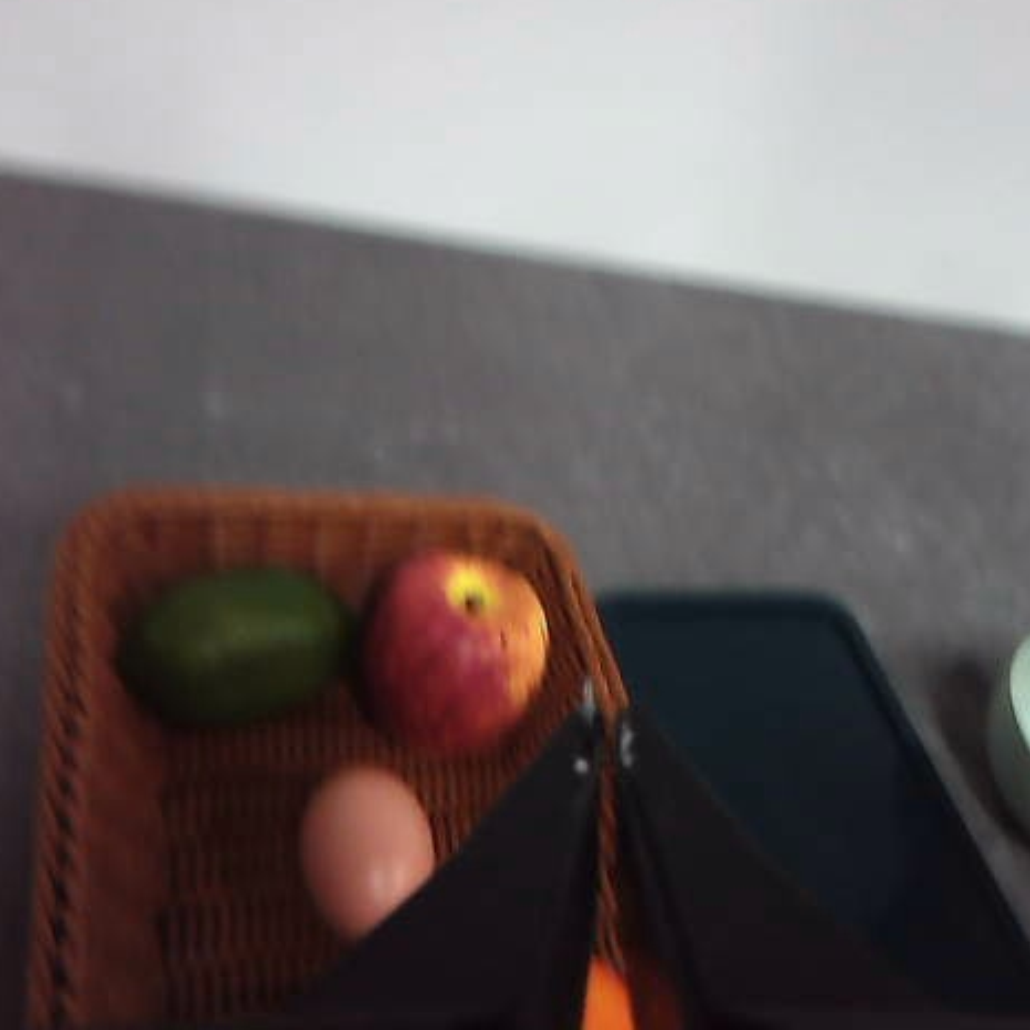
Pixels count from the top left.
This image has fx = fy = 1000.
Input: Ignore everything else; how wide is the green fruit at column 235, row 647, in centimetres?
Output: around 5.4 cm
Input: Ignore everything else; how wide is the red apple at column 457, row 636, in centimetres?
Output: around 6.6 cm
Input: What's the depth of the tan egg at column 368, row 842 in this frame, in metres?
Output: around 0.331 m
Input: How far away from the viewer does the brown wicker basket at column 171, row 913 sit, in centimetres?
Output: around 33.0 cm
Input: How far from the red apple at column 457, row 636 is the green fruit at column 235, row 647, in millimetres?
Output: around 76 mm
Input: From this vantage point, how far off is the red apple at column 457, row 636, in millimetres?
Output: around 365 mm
